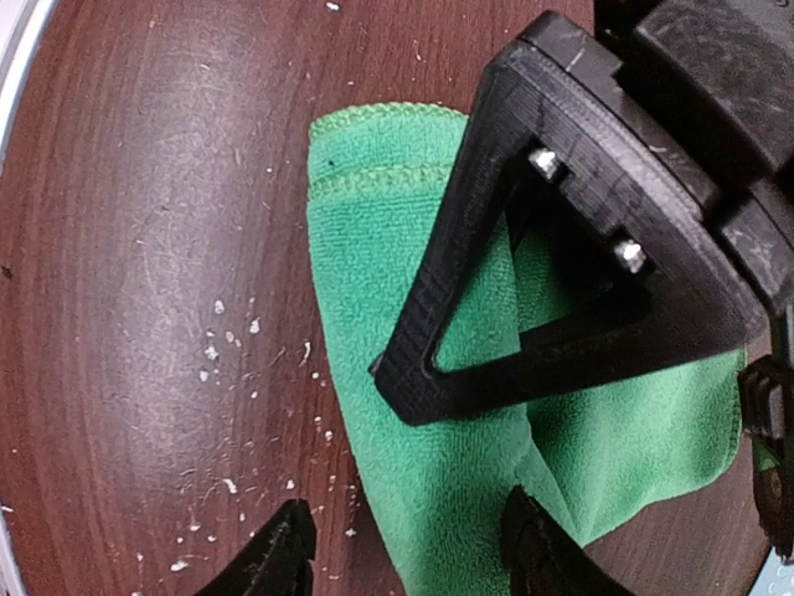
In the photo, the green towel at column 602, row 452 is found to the right of the gripper.
